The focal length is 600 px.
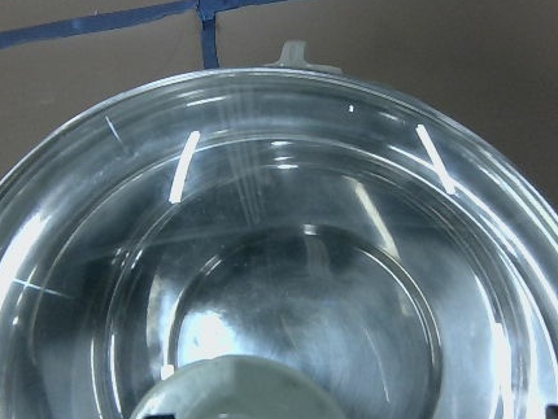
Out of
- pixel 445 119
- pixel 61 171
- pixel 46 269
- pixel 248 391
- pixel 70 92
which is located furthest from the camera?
pixel 70 92

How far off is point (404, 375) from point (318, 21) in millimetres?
193

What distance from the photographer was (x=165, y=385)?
17.6cm

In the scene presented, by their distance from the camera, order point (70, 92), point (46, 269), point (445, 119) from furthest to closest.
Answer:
1. point (70, 92)
2. point (46, 269)
3. point (445, 119)

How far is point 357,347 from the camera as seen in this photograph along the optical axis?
0.944ft

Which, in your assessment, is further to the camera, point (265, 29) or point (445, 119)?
point (265, 29)

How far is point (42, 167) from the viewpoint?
0.220 m

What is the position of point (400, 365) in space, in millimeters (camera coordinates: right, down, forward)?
(58, 74, 283)

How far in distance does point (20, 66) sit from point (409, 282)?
259 mm

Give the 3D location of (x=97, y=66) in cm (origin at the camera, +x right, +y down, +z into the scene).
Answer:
(-10.5, -8.3, 35.5)

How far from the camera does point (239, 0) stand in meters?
0.338

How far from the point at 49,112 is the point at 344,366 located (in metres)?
0.225

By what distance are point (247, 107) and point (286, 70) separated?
22 mm

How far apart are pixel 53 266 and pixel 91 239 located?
1.8 cm

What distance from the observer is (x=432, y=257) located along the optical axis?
0.264m

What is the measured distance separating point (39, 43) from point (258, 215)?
182 millimetres

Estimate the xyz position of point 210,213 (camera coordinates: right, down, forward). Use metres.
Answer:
(-0.031, 0.002, 0.281)

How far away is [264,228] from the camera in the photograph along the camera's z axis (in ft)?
0.948

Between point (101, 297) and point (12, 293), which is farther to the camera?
point (101, 297)

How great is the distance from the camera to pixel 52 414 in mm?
254

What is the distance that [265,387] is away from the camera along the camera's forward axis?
6.46 inches

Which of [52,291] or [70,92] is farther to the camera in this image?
[70,92]

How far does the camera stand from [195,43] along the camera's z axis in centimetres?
34.3
